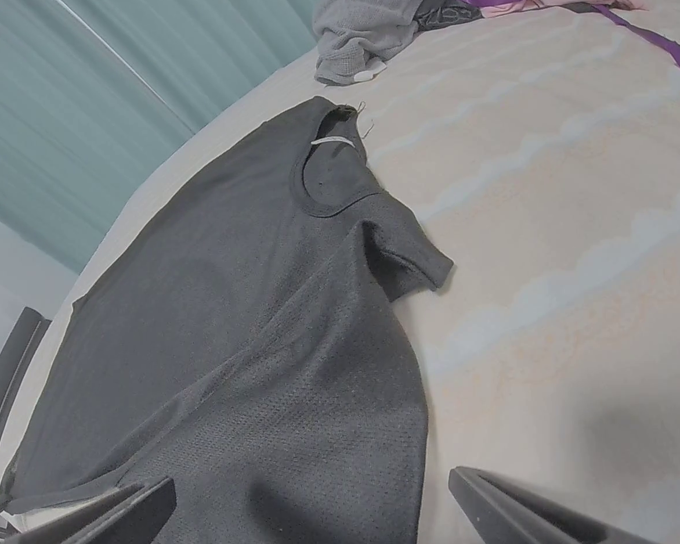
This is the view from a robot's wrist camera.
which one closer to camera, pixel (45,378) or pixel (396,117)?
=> Pixel (396,117)
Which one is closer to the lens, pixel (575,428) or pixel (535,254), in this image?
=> Pixel (575,428)
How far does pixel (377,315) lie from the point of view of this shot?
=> 0.109 m
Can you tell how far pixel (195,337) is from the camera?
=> 0.183 m
